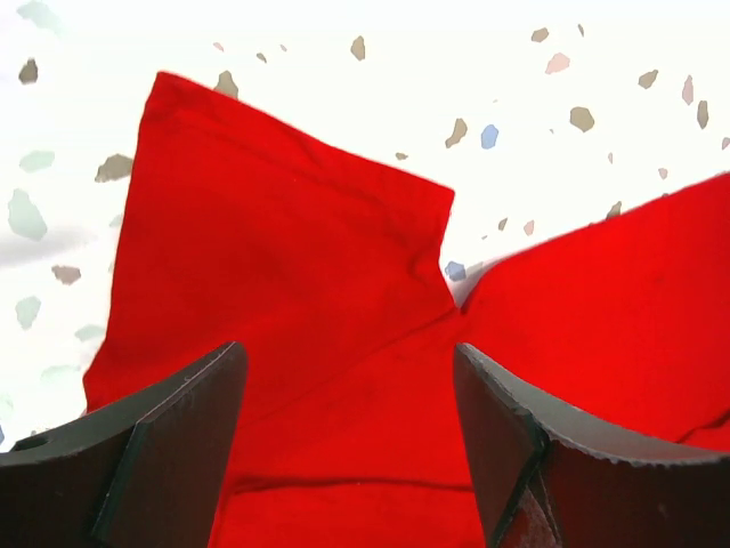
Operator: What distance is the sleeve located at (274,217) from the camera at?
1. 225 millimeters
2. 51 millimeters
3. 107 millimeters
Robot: 1
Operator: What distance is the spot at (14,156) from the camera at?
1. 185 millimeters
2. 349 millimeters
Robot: 1
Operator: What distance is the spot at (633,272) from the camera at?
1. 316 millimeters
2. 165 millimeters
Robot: 1
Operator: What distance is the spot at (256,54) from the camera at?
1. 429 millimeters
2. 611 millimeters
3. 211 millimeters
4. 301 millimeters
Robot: 3
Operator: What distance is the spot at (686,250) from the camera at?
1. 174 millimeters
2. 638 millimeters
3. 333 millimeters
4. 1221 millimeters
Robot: 3
